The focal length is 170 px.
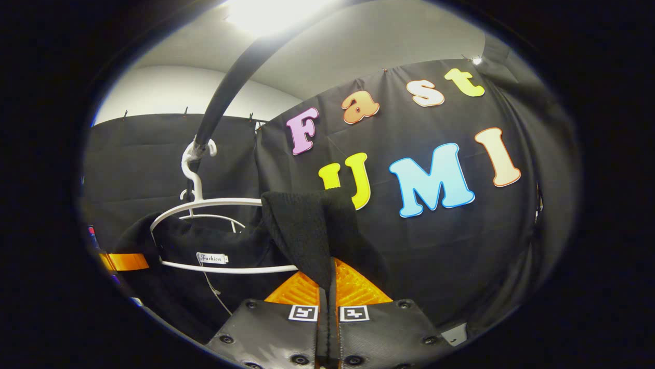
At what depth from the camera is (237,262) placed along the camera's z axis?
0.161 metres

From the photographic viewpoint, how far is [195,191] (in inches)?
6.30

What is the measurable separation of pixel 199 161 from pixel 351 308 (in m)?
0.253

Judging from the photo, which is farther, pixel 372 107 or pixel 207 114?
pixel 372 107

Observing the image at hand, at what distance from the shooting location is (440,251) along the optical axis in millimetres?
547

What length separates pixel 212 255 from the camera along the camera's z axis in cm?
16.4

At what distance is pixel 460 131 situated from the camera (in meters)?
0.561

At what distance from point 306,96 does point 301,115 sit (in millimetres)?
2209

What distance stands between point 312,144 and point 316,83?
7.268ft

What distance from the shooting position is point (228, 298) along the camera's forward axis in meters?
0.147

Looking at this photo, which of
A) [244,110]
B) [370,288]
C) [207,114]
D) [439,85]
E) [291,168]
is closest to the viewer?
[370,288]

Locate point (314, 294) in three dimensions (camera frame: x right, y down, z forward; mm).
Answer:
(-8, 76, 81)

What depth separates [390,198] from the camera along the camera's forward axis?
2.404ft

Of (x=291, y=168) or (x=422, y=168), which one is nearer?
(x=422, y=168)

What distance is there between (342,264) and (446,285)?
0.774 m

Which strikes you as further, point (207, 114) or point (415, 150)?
point (415, 150)

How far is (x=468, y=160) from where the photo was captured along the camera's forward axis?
53.4 cm

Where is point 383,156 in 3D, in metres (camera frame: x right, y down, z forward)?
(0.282, -0.161, 0.790)

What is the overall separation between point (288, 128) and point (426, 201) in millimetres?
1096

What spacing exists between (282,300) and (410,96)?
1.055 meters

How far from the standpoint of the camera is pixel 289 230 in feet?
0.424

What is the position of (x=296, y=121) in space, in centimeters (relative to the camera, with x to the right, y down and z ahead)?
(-24.1, -54.6, 117.7)

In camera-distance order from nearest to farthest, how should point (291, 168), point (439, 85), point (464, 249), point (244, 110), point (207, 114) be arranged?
point (207, 114) → point (464, 249) → point (439, 85) → point (291, 168) → point (244, 110)
